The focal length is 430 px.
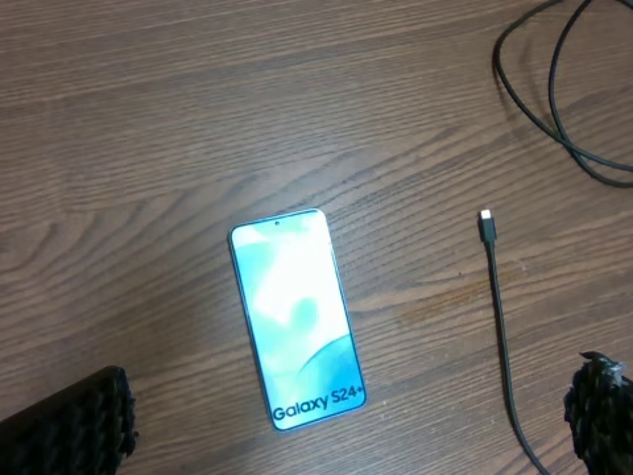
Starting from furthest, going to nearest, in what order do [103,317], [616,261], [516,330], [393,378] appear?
[616,261], [516,330], [393,378], [103,317]

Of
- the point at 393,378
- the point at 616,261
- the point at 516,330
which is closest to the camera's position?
the point at 393,378

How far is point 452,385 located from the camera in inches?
13.84

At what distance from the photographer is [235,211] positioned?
1.108ft

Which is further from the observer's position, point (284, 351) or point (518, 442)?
point (518, 442)

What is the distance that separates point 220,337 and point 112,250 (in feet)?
0.333

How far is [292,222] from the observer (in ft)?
1.099

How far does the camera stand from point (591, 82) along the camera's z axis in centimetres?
40.9

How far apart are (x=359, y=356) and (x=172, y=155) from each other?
0.215 metres

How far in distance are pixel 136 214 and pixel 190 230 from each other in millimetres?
41

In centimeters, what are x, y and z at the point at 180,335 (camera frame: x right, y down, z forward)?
(-10.0, 7.3, 32.1)

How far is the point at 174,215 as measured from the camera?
330mm

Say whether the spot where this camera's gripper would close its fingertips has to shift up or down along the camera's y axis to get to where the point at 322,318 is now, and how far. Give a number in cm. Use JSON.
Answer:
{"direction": "down", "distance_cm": 2.9}

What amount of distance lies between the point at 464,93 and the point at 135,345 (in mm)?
345

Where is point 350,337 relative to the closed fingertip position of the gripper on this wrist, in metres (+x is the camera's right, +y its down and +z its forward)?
(0.023, 0.044, 0.238)

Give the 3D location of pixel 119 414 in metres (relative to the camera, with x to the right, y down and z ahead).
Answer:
(-0.037, 0.033, 0.082)

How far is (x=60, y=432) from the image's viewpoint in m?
0.065

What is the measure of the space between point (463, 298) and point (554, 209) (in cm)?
12.6

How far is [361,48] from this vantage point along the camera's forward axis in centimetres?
37.1

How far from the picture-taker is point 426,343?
35.1cm

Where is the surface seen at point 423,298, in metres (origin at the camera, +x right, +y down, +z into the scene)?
(0.090, 0.051, 0.355)

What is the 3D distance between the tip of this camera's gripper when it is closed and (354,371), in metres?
0.247

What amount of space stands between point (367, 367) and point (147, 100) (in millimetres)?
270

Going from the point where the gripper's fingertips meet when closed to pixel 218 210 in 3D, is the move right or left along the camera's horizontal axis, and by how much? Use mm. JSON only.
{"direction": "left", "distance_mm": 79}

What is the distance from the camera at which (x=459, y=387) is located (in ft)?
1.156

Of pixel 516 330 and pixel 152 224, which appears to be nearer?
pixel 152 224
